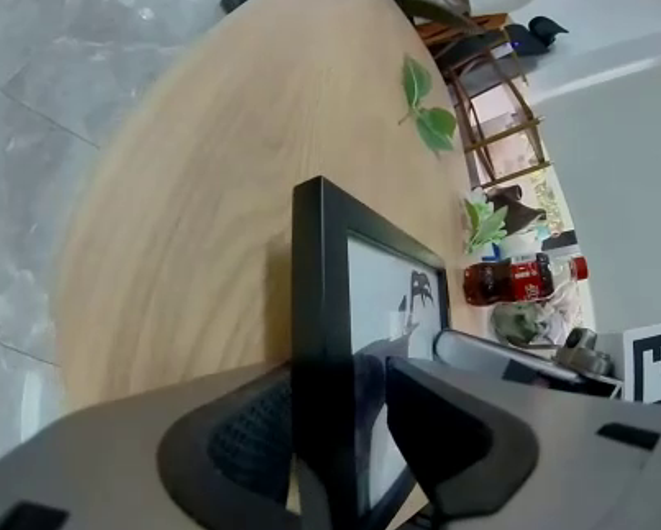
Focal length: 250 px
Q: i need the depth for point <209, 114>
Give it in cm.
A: Roughly 9.9 centimeters from the viewpoint.
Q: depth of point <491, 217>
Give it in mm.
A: Roughly 334 millimeters.
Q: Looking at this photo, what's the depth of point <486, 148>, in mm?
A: It's about 997 millimeters away.
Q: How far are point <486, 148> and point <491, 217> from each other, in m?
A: Straight line: 0.969 meters.
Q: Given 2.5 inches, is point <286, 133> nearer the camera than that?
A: No.
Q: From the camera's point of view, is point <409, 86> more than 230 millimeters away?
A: Yes.
